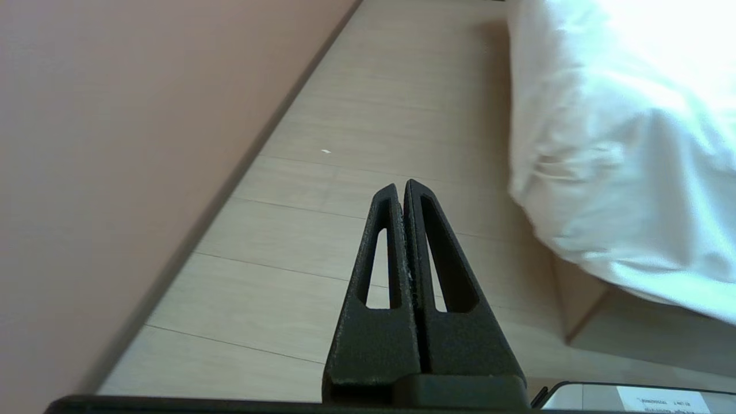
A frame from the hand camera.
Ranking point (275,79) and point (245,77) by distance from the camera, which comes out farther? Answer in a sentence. Of point (275,79) and point (245,77), the one with the larger depth is point (275,79).
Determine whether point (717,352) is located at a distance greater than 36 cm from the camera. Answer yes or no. Yes.
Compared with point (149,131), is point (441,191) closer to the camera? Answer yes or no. No.
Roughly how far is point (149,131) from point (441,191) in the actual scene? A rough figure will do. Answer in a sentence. The estimated distance from point (441,191) to point (149,131) is 72 cm.
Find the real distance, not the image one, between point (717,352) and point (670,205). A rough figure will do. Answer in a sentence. Point (717,352) and point (670,205) sit about 46 cm from each other.
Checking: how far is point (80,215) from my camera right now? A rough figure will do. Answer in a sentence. The range from the camera to point (80,215) is 61 cm.
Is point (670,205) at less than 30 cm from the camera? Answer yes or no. No.
